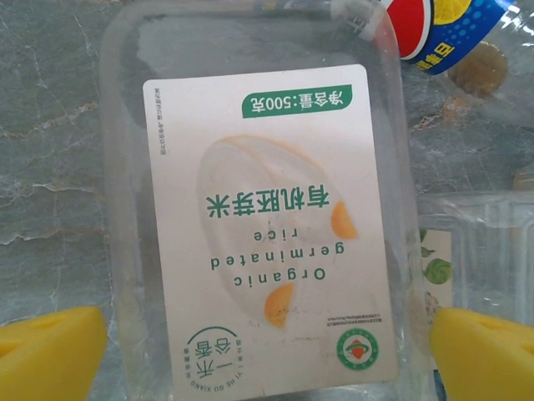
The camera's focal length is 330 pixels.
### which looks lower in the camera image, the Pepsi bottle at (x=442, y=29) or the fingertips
the fingertips

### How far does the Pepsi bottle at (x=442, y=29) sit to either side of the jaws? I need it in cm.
right: 5.3 centimetres

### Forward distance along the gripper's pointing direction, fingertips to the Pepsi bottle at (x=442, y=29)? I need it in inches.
about 1.7 inches

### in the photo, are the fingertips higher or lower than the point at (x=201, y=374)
higher

